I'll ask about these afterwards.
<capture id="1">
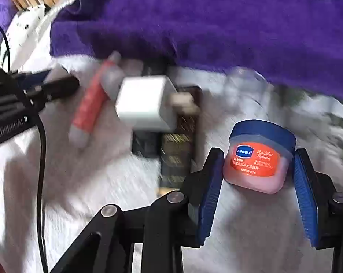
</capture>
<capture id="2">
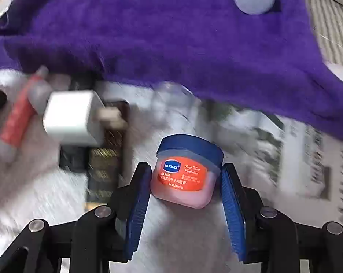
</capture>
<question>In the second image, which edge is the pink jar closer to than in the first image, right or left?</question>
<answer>left</answer>
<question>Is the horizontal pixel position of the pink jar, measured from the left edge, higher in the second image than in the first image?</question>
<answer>no</answer>
